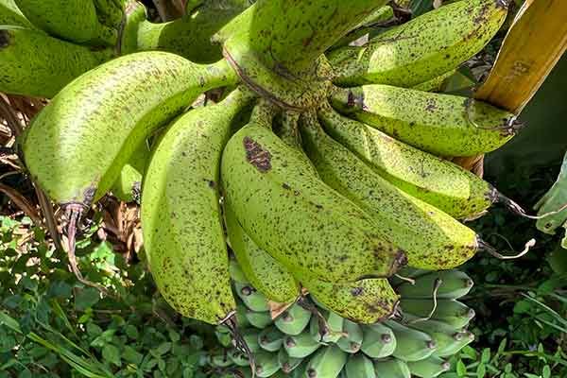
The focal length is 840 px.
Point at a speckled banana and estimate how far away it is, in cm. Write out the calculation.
Pixel: (191, 213)
Edges: (189, 317), (193, 111)
Apparent span = sqrt((193 - 189)**2 + (317 - 111)**2) = 206 px
Real span ~ 14.5 cm
Distance = focal length * real span / apparent span = 840 * 14.5 / 206 = 59.1 cm
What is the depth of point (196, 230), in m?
0.588
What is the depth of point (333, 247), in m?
0.555
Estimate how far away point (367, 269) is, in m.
0.558
